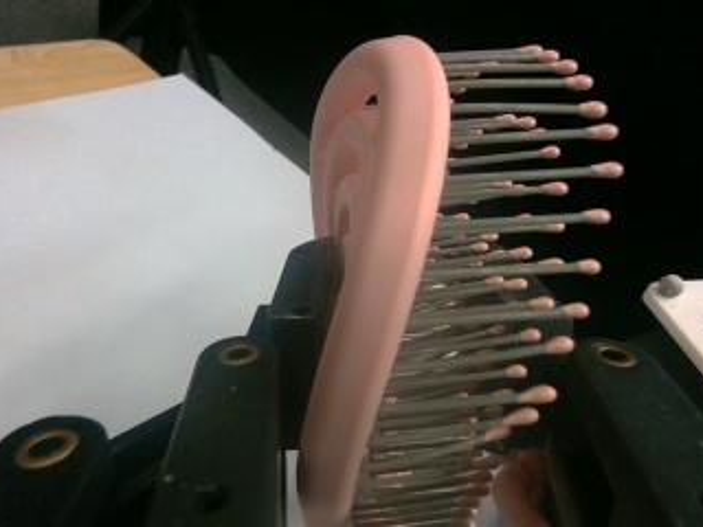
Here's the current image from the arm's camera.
Seen from the camera, the point at 141,418 lies at a depth of 251 millimeters.
Seen from the camera, the point at 302,207 lies at a depth of 422 millimeters.
The range from the camera to the point at 396,451 is 84 millimeters.
From the camera's viewpoint, the closer of the point at 438,334 and the point at 128,262 is the point at 438,334.
Of the point at 293,236 and the point at 321,462, the one farther from the camera is the point at 293,236.
From the point at 141,418 to the point at 438,334 it is 223 millimeters.
